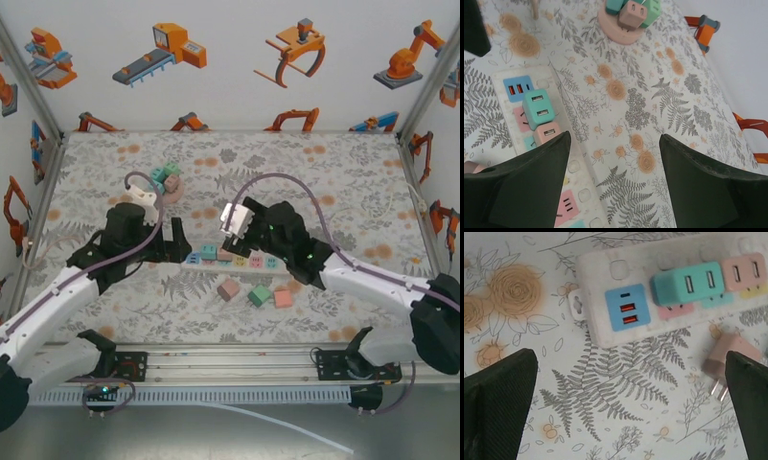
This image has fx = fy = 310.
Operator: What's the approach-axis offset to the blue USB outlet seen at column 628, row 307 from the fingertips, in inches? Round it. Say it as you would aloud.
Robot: Three inches
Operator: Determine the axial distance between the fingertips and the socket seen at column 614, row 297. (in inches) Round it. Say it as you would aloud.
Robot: Four inches
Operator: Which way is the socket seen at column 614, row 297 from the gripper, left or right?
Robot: Left
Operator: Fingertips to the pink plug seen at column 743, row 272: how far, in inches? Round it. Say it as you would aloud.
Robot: Five inches
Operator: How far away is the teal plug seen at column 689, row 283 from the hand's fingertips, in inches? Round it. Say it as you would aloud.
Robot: Four inches
